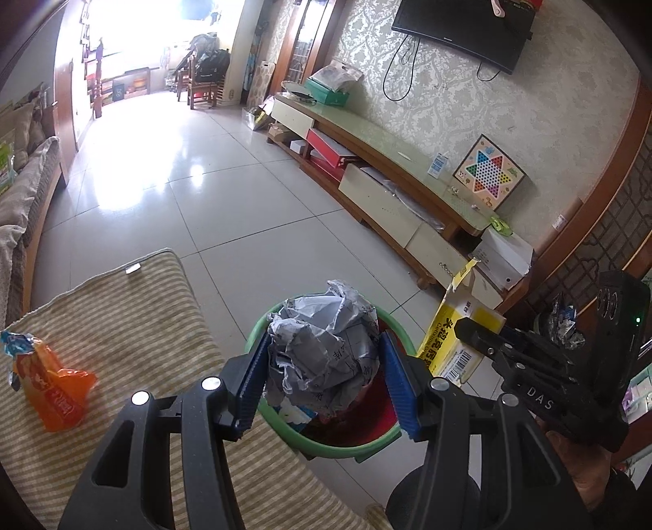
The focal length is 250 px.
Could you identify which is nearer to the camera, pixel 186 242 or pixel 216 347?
pixel 216 347

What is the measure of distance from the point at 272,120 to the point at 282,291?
1607 mm

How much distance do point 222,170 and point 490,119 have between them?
58.87 inches

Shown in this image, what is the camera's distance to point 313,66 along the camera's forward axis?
4.656 feet

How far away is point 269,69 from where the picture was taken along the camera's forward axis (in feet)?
5.97

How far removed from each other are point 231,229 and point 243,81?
229.6 centimetres

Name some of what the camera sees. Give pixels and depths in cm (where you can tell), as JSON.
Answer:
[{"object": "green-rimmed trash bin", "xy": [261, 326]}, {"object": "orange snack wrapper", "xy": [53, 387]}, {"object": "striped cloth", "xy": [135, 326], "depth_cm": 24.0}, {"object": "box", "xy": [448, 347], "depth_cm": 19.2}, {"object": "crumpled grey paper ball", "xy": [322, 355], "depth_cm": 9.4}]

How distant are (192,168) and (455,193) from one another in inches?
55.98

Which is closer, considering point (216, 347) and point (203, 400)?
point (203, 400)

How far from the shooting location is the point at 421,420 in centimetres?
6.2

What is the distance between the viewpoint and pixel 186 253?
868 mm

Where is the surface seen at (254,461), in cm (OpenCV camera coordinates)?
(-7.2, 18.7, 19.4)

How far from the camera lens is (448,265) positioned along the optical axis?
3.185ft

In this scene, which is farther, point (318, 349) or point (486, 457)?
point (318, 349)

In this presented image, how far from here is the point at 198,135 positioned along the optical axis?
5.115ft

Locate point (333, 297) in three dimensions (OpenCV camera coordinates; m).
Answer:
(0.004, 0.010, 0.119)

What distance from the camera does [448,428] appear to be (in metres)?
0.05

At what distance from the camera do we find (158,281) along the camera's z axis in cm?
28.8
